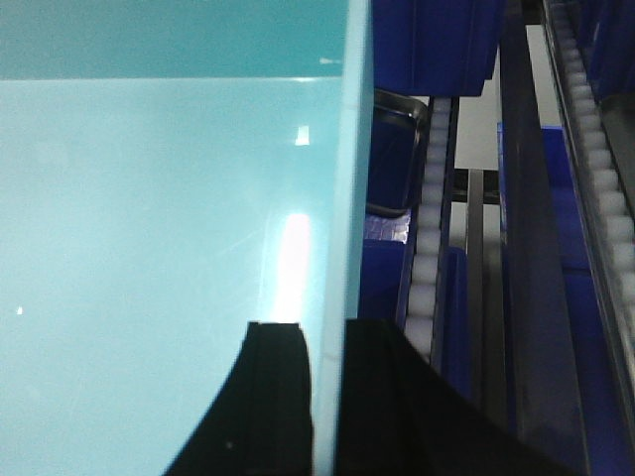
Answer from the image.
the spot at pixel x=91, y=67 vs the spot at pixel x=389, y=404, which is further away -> The spot at pixel x=91, y=67
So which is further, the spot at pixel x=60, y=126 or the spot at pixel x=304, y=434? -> The spot at pixel x=60, y=126
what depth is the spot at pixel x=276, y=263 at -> Approx. 0.208 meters
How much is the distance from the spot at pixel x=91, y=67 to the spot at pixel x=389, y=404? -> Approx. 0.218 meters
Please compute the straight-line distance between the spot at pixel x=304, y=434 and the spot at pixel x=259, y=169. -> Approx. 0.149 meters
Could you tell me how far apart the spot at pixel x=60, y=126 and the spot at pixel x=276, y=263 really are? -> Approx. 0.123 meters
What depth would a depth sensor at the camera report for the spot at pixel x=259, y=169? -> Approx. 0.215 meters
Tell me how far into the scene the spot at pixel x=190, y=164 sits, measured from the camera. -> Approx. 0.216 meters
